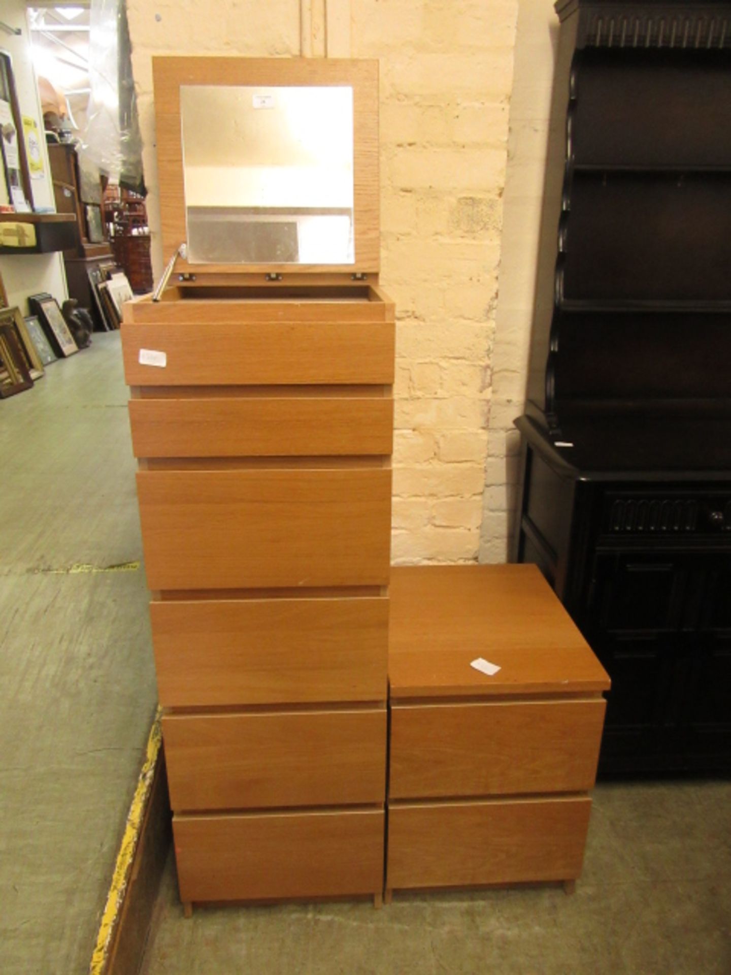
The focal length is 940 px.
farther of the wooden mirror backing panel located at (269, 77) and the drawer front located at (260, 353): the wooden mirror backing panel
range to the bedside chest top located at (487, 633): 1.85 meters
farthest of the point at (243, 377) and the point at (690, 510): the point at (690, 510)
